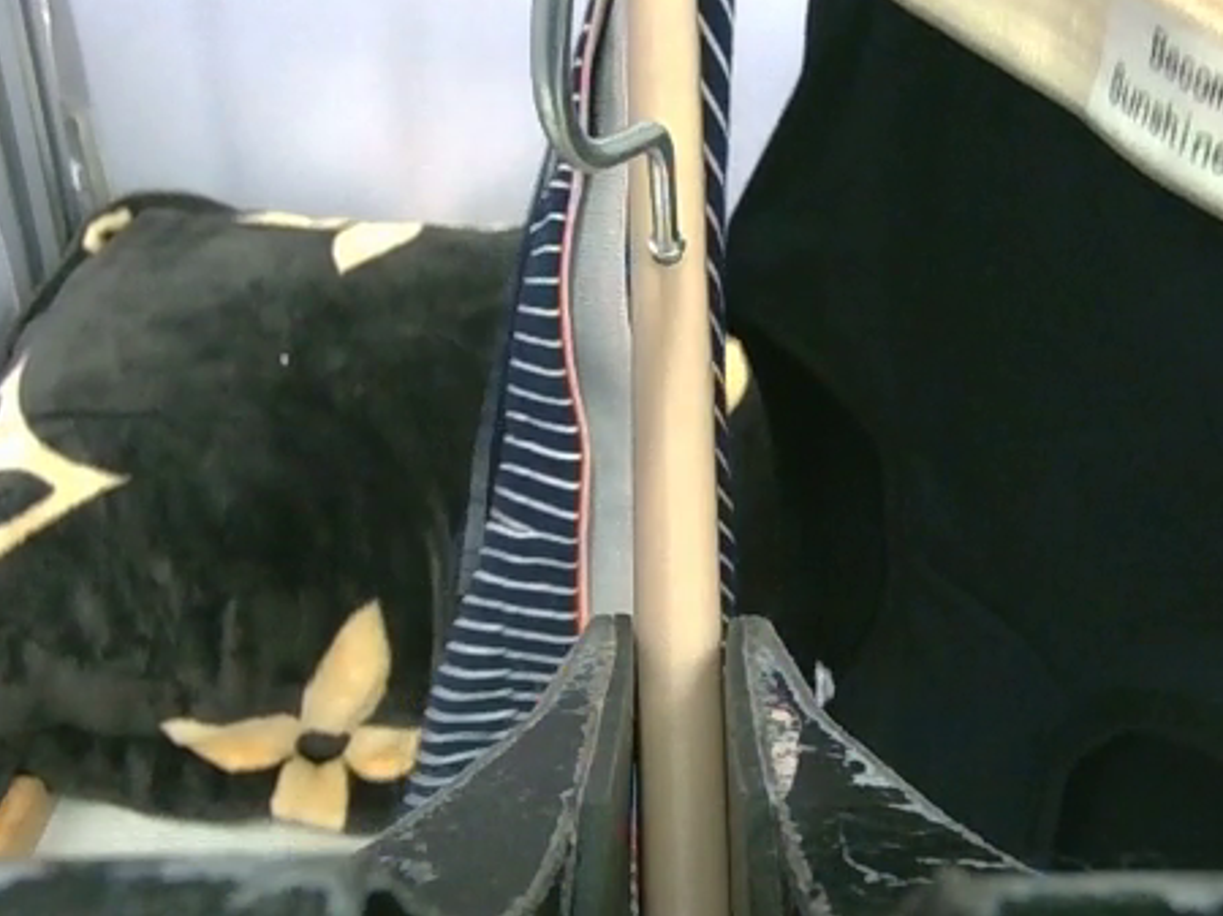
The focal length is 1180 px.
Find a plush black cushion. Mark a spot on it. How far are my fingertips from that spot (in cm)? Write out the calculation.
Where the fingertips would meet: at (684, 642), depth ≈ 14.9 cm
Plush black cushion: at (183, 523), depth ≈ 47.0 cm
Forward = object depth - fingertip depth = 47.0 - 14.9 = 32.1 cm
Right of the fingertips ≈ -20.6 cm
Down from the fingertips ≈ -0.7 cm
Straight-line distance = √(forward² + right² + down²) = √(32.1² + (-20.6)² + (-0.7)²) = 38.1 cm
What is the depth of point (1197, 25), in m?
0.208
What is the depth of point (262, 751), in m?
0.528
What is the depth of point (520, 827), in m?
0.085
